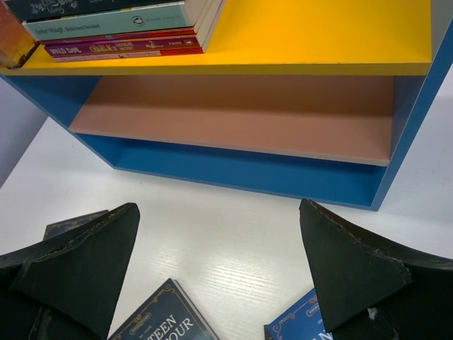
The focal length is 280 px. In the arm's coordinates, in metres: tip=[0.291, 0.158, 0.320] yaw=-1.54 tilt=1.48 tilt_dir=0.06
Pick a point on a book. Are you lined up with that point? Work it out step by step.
Book: at (167, 315)
Where the gripper would land if lowered vertically: (284, 301)
Gap right in the picture ≈ -0.165 m
Gap up in the picture ≈ -0.013 m
Picture right, in the arm's axes = (cos(yaw), sin(yaw)) = (cos(-1.54), sin(-1.54)) = (0.031, -1.000)
Picture up, in the arm's axes = (-sin(yaw), cos(yaw)) = (1.000, 0.031)
Move = gap right · picture right + gap up · picture up = -0.165 · (0.031, -1.000) + (-0.013) · (1.000, 0.031) = (-0.018, 0.165) m
Target = tip + move = (0.291, 0.158) + (-0.018, 0.165) = (0.273, 0.323) m
Length of the move = √((-0.018)² + 0.165²) = 0.166 m
Lined up (within 0.02 m)? 0.166 ≥ 0.02, so no
